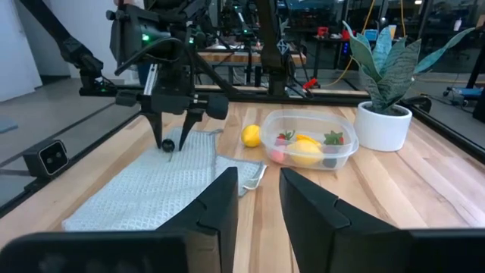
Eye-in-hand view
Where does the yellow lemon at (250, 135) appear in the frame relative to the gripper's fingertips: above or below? The yellow lemon at (250, 135) appears above the gripper's fingertips in the frame.
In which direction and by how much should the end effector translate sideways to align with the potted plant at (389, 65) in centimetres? 24.2 cm to the right to line up with the potted plant at (389, 65).
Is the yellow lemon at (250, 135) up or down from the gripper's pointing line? To aim directly at the yellow lemon at (250, 135), the end effector must shift, in its own frame, down.
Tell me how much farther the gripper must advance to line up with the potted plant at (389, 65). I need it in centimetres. Looks like 33.7 cm.
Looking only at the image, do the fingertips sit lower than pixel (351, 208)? No.
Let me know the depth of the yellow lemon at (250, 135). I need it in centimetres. 46.7 cm, roughly.
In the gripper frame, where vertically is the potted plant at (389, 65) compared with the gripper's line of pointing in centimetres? Around 2.1 cm up, I think.
